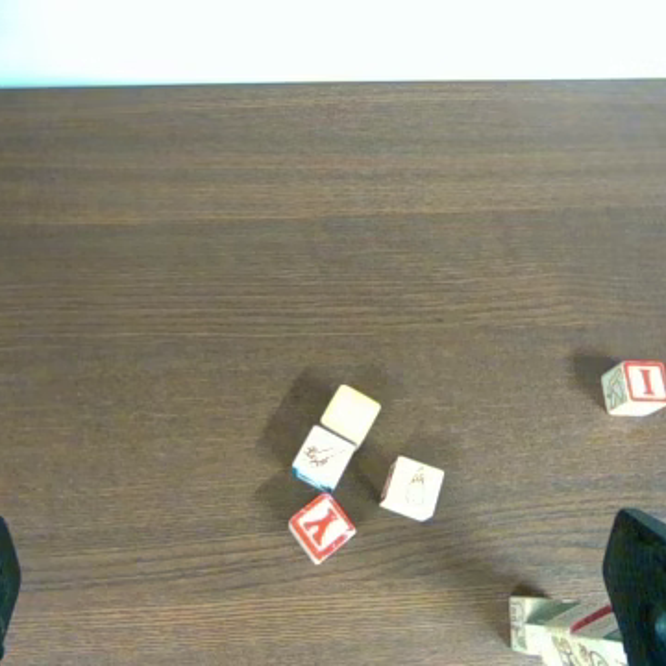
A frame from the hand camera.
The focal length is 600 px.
**How far in front of the tool tip does the red-lettered end block at (x=320, y=526) sit along the tool axis, ignoring sideways offset? Tell me briefly.**
That'd be 20.4 cm.

**Need the left-right offset of the red-lettered end block at (x=320, y=526) wrt the fingertips. Tell me briefly.**
I'd say 0.3 cm to the right.

